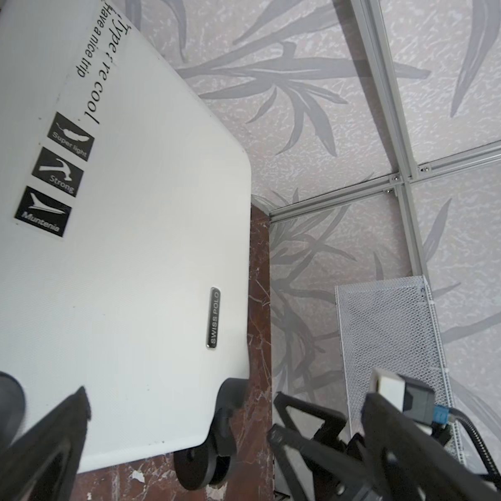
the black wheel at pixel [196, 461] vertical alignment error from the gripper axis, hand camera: 218 millimetres down
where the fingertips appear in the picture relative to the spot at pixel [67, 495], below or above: above
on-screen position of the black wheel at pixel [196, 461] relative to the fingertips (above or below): below
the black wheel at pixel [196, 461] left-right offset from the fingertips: 26 millimetres left
